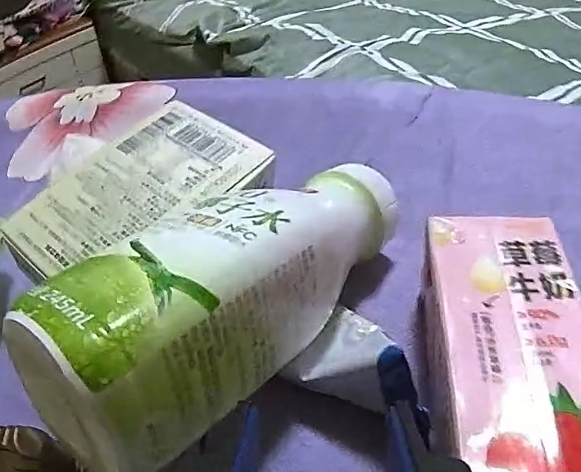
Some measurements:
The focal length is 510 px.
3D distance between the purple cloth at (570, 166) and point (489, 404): 6.8 inches
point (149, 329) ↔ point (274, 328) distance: 1.7 inches
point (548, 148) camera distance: 9.7 inches
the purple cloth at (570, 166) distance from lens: 9.3 inches
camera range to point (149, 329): 4.4 inches
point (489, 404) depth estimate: 4.7 inches
